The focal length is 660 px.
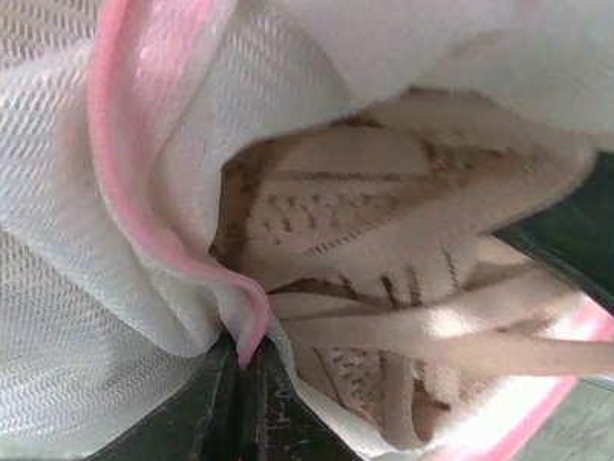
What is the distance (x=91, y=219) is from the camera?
0.312 feet

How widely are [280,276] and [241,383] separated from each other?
22mm

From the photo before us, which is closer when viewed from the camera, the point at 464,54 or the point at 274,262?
the point at 464,54

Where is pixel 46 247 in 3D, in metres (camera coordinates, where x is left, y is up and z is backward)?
(0.038, -0.002, -0.094)

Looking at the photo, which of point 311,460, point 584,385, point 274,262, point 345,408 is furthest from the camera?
point 584,385

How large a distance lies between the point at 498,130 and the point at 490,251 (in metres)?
0.028

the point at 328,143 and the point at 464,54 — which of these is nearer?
the point at 464,54

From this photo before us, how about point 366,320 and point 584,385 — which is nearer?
point 366,320

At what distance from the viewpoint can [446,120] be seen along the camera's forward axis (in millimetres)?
112

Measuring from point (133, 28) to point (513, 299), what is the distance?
8.8 cm

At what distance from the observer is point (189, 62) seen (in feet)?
0.283

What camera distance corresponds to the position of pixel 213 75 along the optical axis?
8.8 centimetres

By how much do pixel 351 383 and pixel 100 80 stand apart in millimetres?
84

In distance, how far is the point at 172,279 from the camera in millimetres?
107

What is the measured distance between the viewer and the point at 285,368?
121 millimetres

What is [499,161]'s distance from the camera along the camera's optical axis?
0.116m

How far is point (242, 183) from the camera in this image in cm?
11.8

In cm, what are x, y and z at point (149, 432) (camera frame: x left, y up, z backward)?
(2.2, -2.8, -8.8)

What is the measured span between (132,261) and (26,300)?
0.018 metres

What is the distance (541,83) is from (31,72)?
0.070m

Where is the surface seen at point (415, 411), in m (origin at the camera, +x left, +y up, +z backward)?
(-0.024, -0.040, -0.146)

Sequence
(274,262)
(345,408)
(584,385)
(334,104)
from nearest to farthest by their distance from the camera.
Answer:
(334,104)
(274,262)
(345,408)
(584,385)

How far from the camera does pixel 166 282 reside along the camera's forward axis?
10.7 centimetres
